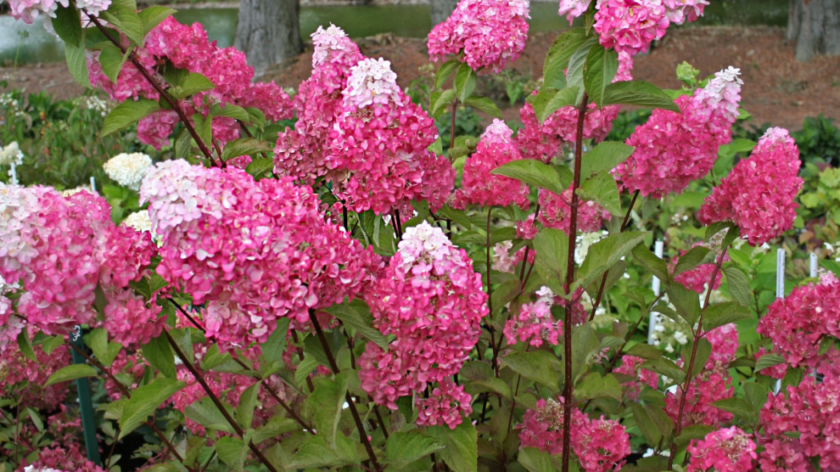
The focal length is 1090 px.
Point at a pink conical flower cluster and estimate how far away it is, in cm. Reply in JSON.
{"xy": [250, 248], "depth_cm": 101.7}
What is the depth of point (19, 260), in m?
1.06
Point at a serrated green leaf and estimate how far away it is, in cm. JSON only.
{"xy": [638, 95], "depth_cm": 113.0}
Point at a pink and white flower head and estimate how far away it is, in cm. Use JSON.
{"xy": [682, 139], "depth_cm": 131.1}
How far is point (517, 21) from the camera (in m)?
1.41
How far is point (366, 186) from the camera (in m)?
1.20
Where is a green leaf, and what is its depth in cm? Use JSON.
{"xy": [533, 174], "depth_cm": 118.2}
